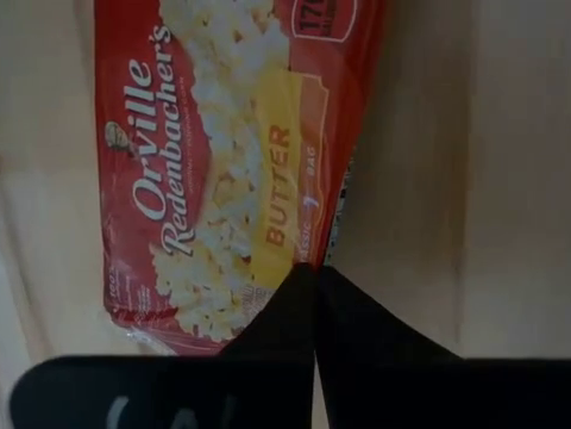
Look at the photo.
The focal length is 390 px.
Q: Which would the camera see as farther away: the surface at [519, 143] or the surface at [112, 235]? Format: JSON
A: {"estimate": "surface at [112, 235]"}
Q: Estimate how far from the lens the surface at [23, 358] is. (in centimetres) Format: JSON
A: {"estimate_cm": 22.2}
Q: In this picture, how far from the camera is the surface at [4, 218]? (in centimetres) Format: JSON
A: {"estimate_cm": 19.8}
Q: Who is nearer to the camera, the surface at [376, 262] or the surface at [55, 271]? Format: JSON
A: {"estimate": "surface at [376, 262]"}
